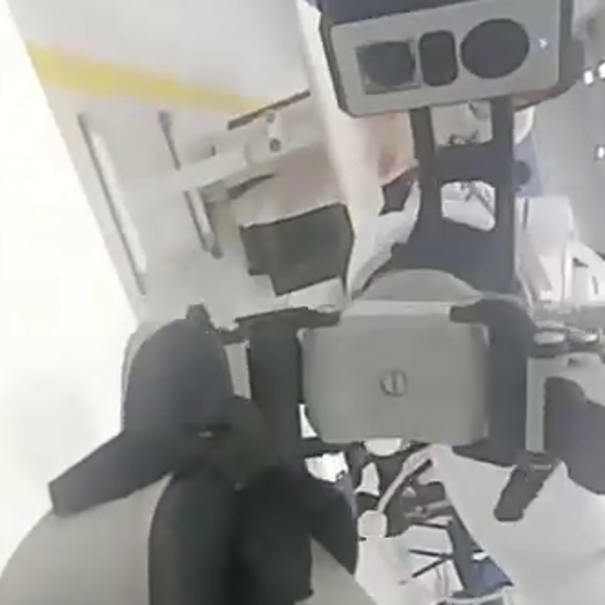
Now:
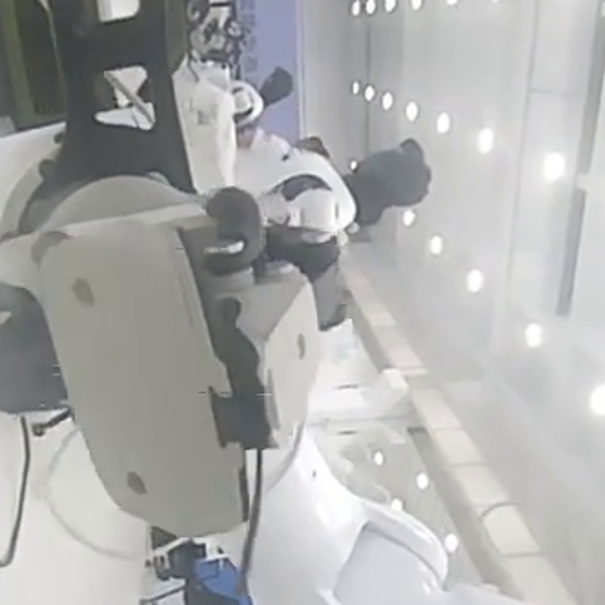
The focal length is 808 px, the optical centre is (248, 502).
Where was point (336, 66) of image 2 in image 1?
[575, 139]
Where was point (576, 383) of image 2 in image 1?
out of view
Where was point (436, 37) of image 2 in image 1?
out of view
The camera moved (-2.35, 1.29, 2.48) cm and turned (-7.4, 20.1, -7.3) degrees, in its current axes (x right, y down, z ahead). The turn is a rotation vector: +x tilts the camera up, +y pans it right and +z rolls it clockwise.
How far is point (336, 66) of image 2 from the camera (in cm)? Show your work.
Same point in image 1: (575, 139)
Lens distortion: small
With the camera's turn undone = (575, 139) rotated by (7.4, -20.1, 7.3) degrees = (334, 70)
Disparity in y = 70 − 66 = 4 px, too small to triangulate
Depth by eye ≈ 647.1 cm
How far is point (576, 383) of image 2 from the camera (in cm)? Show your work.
Same point in image 1: out of view, so can't triangulate
Depth by eye ≈ 581.0 cm
